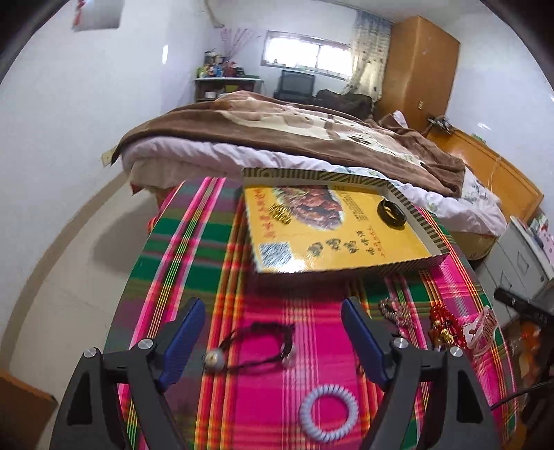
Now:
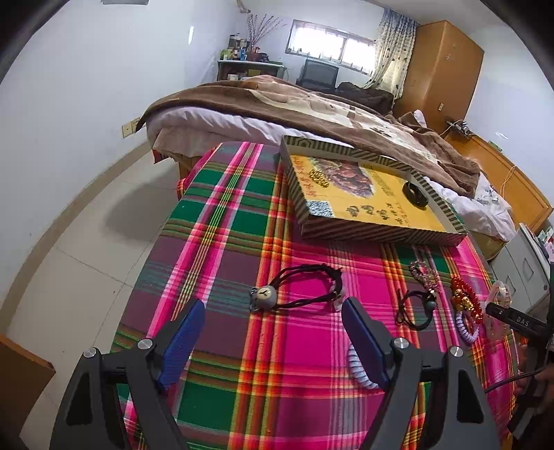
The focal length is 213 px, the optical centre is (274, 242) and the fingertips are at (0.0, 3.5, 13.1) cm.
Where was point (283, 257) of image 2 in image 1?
[235, 314]
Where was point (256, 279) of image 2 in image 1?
[208, 340]
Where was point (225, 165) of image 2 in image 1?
[184, 211]
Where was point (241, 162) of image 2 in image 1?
[200, 204]
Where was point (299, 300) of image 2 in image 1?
[246, 363]
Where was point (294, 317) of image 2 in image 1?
[244, 377]
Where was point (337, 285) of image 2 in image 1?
[286, 345]
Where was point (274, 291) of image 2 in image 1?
[221, 355]
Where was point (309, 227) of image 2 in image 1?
[259, 281]
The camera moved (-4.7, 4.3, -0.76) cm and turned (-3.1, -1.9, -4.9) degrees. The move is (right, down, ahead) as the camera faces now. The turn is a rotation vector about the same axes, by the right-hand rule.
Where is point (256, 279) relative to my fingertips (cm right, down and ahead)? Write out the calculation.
In image 1: (208, 340)
Lens distortion: too large to triangulate
Depth by eye ≈ 18.9 cm
Right of the camera = (x - centre x) · depth / focal length = (256 - 274) · 18.9 / 213 = -1.6 cm
Down from the camera = (y - centre y) · depth / focal length = (279 - 242) · 18.9 / 213 = 3.3 cm
Offset = (right, down, depth) - fingertips = (-1.6, 3.3, 18.9) - (0.0, 3.5, 13.1) = (-1.6, -0.2, 5.8) cm
Would the fingertips close on that exact spot? no
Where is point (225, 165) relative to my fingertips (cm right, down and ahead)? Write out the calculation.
In image 1: (184, 211)
Lens distortion: too large to triangulate
Depth by eye ≈ 31.3 cm
Right of the camera ≈ -7.6 cm
Down from the camera ≈ -12.0 cm
Offset = (right, down, depth) - fingertips = (-7.6, -12.0, 31.3) - (0.0, 3.5, 13.1) = (-7.6, -15.5, 18.2) cm
Would the fingertips close on that exact spot? no
